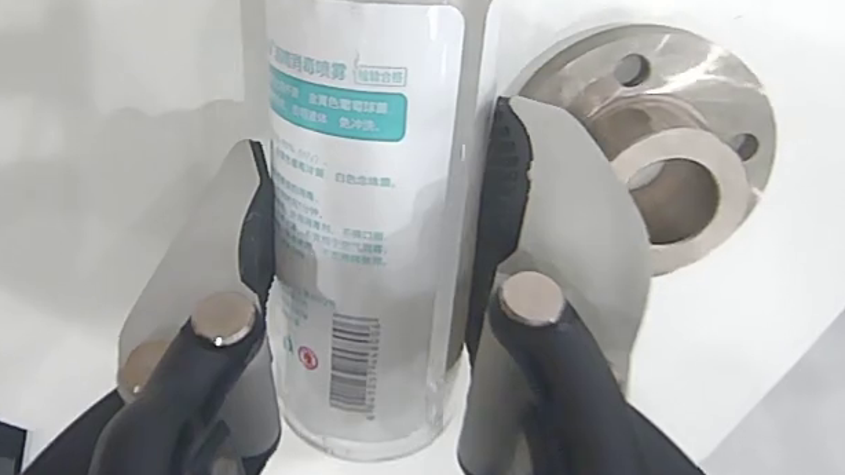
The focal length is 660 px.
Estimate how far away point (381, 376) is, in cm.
11.3
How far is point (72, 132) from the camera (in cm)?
14.4
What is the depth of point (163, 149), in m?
0.14
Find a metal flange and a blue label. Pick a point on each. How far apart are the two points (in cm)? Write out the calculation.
Metal flange: at (681, 120), depth ≈ 12.2 cm
Blue label: at (328, 109), depth ≈ 9.6 cm
Gap in the image plane ≈ 6.4 cm
Depth gap = 12.2 − 9.6 = 2.6 cm
Straight-line distance = √(gap in the image plane² + depth gap²) = √(6.4² + 2.6²) = 6.9 cm
